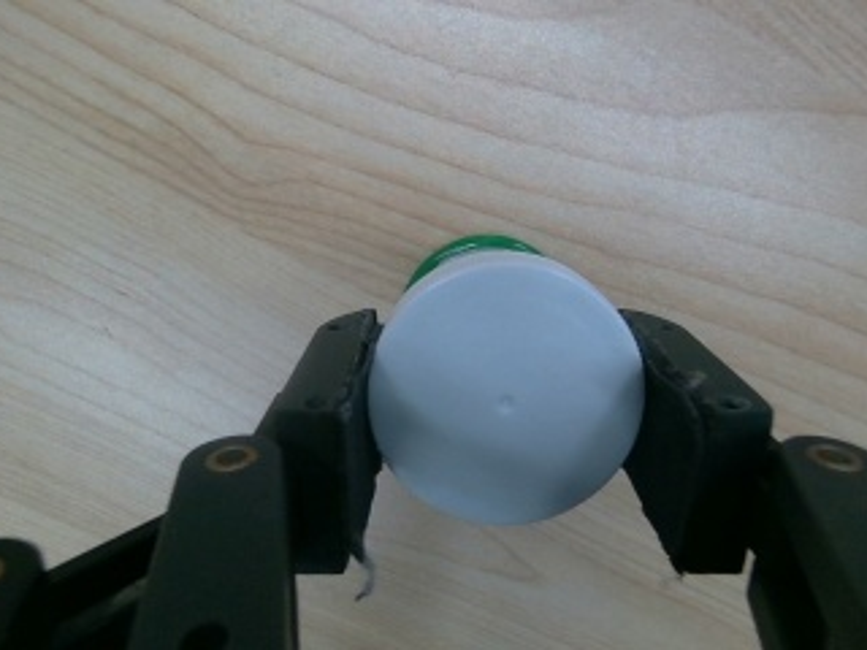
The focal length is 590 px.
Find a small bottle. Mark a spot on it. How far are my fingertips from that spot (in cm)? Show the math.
Where the fingertips would meet: pixel (495, 358), depth: about 11.2 cm
Small bottle: pixel (508, 372), depth: about 8.3 cm
Forward = object depth - fingertip depth = 8.3 - 11.2 = -2.9 cm
Right of the fingertips: about -0.1 cm
Down from the fingertips: about 0.0 cm
Distance = sqrt(forward^2 + right^2 + down^2) = sqrt((-2.9)^2 + (-0.1)^2 + 0.0^2) = 2.9 cm
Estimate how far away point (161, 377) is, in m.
0.14
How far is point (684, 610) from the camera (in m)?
0.15
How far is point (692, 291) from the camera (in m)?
0.14
